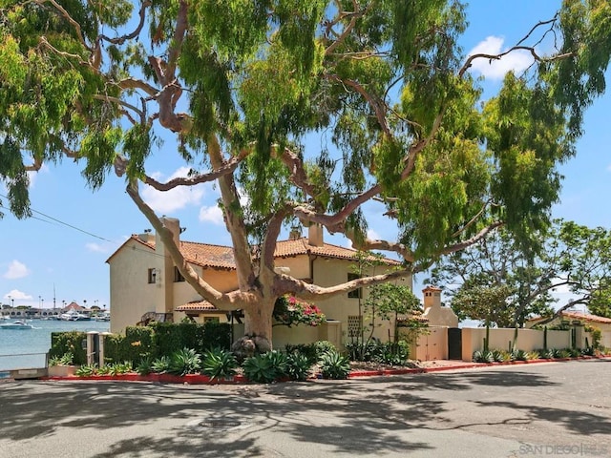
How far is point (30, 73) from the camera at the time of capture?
11773mm

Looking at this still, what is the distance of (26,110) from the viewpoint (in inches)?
453

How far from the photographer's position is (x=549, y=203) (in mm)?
18297

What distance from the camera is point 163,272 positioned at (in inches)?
1225

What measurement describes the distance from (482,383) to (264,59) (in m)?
13.3

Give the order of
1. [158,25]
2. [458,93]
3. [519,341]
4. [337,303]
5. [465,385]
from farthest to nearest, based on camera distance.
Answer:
[519,341], [337,303], [465,385], [158,25], [458,93]

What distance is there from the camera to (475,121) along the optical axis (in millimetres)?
17375

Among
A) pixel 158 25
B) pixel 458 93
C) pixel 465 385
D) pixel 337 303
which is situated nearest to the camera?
pixel 458 93

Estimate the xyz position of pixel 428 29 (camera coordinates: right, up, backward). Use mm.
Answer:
(2669, 4351, -13500)

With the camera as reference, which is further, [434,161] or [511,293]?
[511,293]

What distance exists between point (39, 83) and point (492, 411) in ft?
37.8

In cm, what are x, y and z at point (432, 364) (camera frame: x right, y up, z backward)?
(592, -632, -2884)

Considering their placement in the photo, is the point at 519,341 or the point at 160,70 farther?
the point at 519,341

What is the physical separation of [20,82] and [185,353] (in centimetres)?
1145

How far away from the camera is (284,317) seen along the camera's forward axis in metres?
24.2

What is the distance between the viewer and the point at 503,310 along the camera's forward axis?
39781mm

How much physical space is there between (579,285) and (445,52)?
1250 inches

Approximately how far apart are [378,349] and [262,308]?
7.51 m

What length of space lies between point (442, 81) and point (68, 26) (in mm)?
8719

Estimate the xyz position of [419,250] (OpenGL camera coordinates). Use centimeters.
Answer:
(311, -59, -1694)

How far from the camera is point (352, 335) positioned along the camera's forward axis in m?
29.0

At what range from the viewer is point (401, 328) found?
96.7 feet
